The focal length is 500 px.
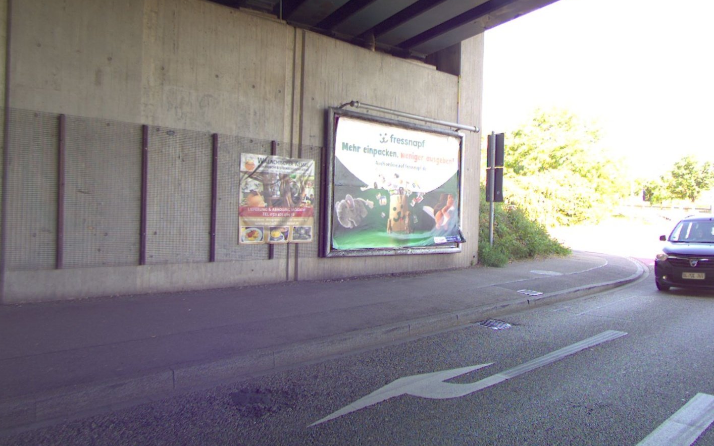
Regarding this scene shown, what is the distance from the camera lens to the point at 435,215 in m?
11.2

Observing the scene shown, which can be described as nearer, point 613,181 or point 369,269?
point 369,269

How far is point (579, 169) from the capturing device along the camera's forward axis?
2140 inches

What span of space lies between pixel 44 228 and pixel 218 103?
119 inches

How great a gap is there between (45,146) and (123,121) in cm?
104

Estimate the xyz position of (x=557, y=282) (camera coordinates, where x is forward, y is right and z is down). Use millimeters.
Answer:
(9948, 4032, 1150)

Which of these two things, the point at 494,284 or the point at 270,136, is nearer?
the point at 270,136

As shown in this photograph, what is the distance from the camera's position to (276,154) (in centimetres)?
881

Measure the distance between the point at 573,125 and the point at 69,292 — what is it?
208 ft

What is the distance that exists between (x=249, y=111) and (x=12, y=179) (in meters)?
3.48

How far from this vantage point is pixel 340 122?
31.4 feet

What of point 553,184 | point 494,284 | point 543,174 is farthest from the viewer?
point 543,174

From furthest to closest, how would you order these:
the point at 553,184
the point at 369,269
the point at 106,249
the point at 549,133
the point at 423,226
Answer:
the point at 549,133 → the point at 553,184 → the point at 423,226 → the point at 369,269 → the point at 106,249

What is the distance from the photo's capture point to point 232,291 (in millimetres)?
7876

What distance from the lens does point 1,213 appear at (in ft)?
21.5

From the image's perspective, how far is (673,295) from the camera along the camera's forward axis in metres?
9.72

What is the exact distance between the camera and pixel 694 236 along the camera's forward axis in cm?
1047

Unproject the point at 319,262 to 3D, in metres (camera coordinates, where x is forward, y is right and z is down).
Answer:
(9.48, -0.70, 0.71)

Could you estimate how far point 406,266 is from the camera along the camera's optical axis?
10860mm

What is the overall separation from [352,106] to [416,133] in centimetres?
170

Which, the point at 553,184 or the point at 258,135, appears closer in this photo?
the point at 258,135

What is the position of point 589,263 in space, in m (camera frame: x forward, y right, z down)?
(13.58, 6.39, 1.07)

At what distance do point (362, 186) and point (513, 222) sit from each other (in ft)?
28.2
